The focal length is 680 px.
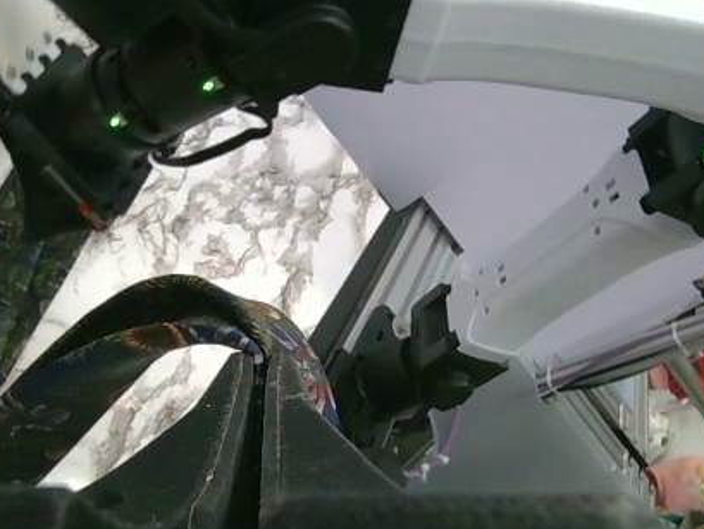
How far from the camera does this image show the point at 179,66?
0.310m

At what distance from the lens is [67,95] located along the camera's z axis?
0.339m

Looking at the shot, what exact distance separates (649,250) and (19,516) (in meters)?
0.447

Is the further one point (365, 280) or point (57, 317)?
point (365, 280)

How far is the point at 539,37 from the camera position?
30.5 centimetres

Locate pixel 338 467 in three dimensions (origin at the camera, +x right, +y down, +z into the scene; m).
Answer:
(-0.002, 0.025, 0.083)

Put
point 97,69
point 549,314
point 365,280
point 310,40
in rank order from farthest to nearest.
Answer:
point 365,280 → point 549,314 → point 97,69 → point 310,40

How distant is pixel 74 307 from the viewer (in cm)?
45.6

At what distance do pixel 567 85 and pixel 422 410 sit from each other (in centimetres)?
37.1

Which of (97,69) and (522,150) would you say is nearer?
(97,69)

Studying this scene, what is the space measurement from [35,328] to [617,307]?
713 mm

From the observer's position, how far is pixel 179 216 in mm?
566

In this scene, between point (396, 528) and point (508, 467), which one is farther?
point (508, 467)

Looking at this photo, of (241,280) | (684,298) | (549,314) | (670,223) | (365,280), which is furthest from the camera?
(684,298)

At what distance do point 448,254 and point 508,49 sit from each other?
0.592 m

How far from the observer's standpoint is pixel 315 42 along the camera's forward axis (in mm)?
281

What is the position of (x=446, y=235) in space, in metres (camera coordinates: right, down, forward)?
(0.123, -0.038, 0.907)

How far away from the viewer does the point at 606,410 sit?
1067 millimetres

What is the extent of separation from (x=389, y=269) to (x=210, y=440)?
69.2 centimetres

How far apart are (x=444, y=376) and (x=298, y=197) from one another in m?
0.257

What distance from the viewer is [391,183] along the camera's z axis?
883mm

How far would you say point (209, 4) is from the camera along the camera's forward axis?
0.934 feet

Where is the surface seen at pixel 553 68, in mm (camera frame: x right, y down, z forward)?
(91, -90, 319)
